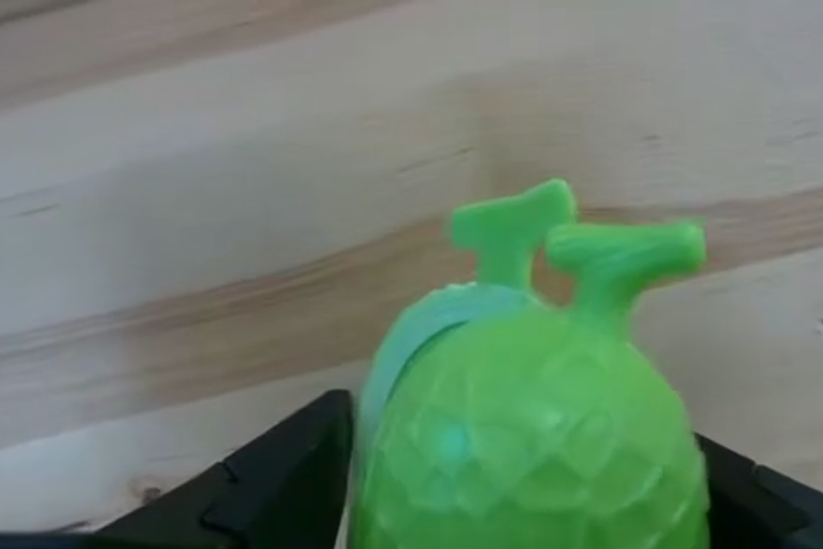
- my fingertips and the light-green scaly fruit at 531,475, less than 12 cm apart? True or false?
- True
